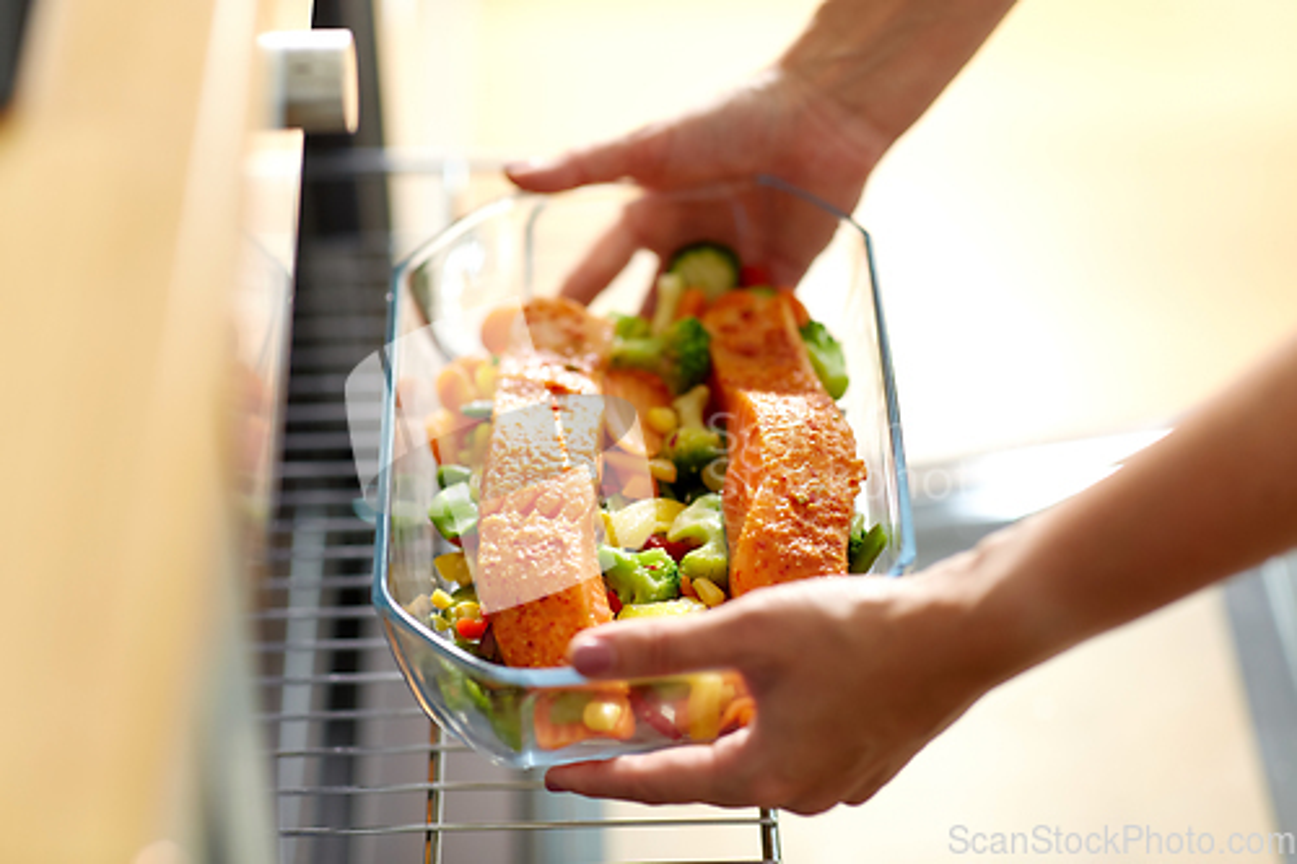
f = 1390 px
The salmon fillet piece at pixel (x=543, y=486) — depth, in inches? 19.3
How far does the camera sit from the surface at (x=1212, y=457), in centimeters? 38.4
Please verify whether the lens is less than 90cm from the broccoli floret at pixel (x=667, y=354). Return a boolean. True
